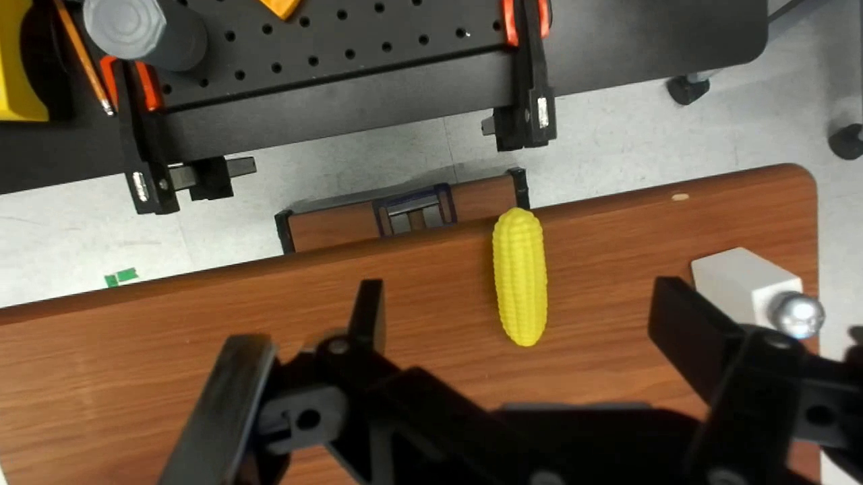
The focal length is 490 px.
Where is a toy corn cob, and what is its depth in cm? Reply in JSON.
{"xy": [521, 279], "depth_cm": 31.1}
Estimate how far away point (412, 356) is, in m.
0.348
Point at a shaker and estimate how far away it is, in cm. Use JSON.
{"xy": [742, 282], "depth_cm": 29.4}
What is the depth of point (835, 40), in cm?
102.9
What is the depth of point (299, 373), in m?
0.113
